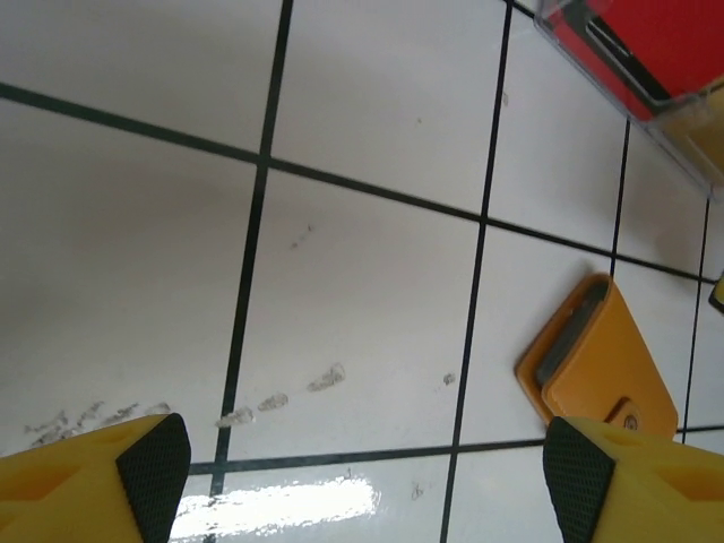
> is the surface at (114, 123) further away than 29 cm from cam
No.
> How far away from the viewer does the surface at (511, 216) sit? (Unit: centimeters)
Approx. 20.4 cm.
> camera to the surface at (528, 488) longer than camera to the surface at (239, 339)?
Yes.
